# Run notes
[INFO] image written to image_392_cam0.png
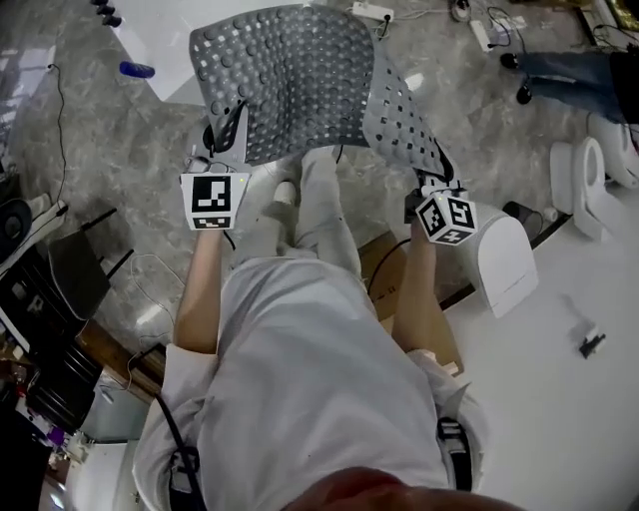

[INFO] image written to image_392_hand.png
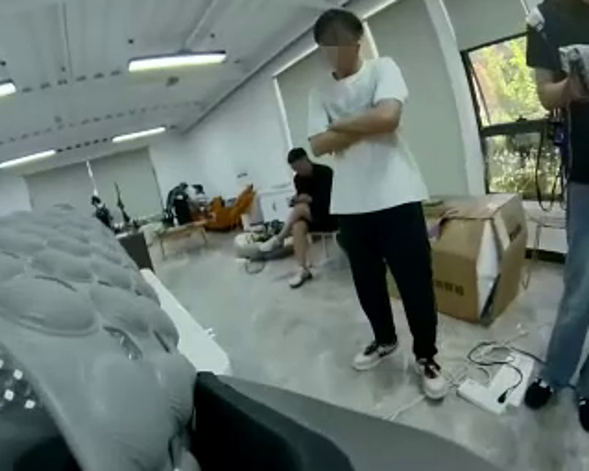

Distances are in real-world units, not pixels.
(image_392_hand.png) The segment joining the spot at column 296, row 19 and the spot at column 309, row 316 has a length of 11 ft.
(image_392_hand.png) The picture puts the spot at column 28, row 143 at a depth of 10 ft.
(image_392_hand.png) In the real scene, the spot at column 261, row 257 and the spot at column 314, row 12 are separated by 10 ft, point to point.
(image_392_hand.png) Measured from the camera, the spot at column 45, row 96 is 8 ft away.
